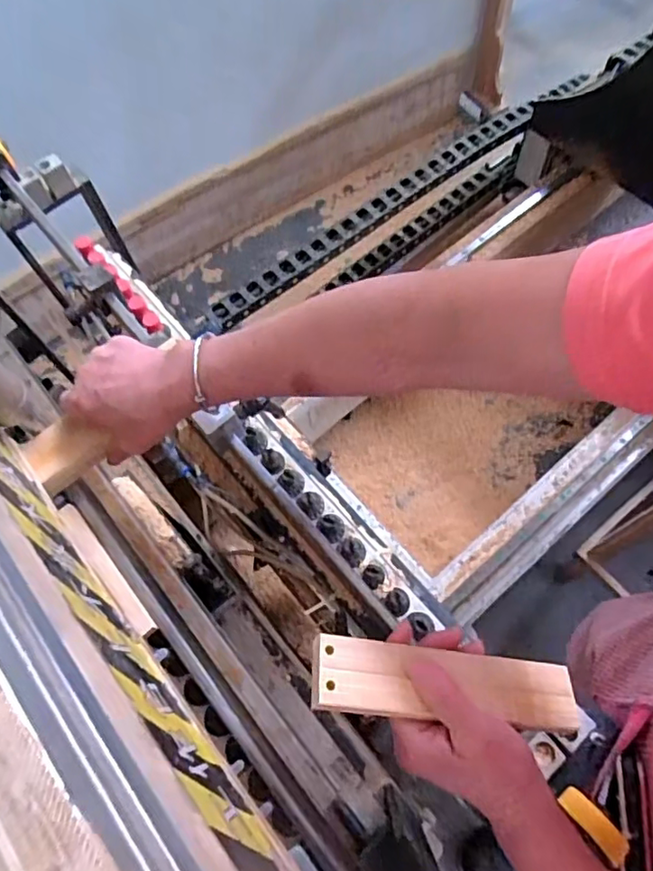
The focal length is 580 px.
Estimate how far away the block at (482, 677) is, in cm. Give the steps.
Edges: (312, 670), (577, 704)
True span ≈ 17.0 cm
Span in the image = √((577 - 312)² + (704 - 670)²) = 267 px
Distance from the camera = focal length · true span / span in the image = 580 · 17.0 / 267 = 36.9 cm
